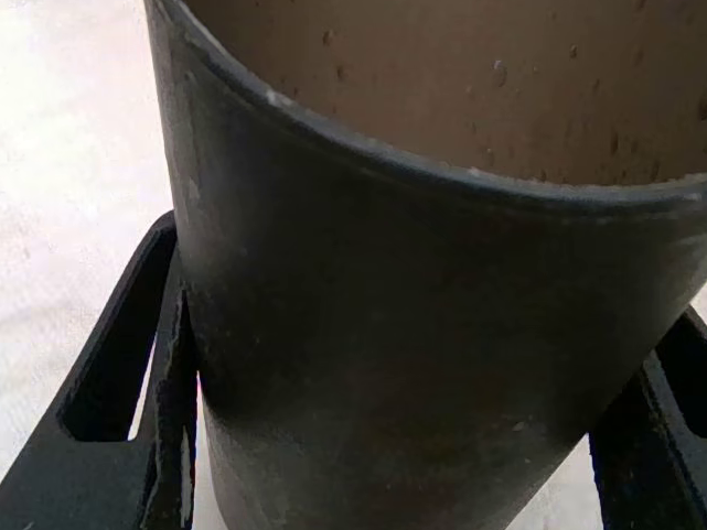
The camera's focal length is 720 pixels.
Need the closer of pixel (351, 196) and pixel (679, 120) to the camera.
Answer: pixel (351, 196)
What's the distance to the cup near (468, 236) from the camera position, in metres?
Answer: 0.060
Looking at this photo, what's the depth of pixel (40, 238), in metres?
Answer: 0.198
